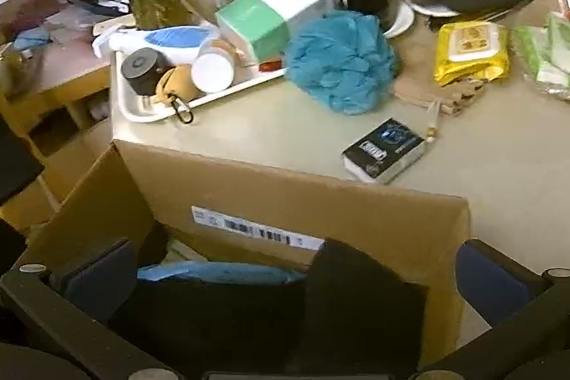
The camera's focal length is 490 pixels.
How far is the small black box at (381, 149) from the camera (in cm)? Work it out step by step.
True size ≈ 5.3 cm
Endpoints: (368, 133), (399, 172)
Size in pixels = sqrt((399 - 368)^2 + (172 - 133)^2) = 50 px
Depth = focal length * true size / size in pixels = 490 * 5.3 / 50 = 51.9 cm
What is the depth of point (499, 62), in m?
0.52
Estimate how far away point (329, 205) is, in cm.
30.0
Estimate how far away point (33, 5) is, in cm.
106.0
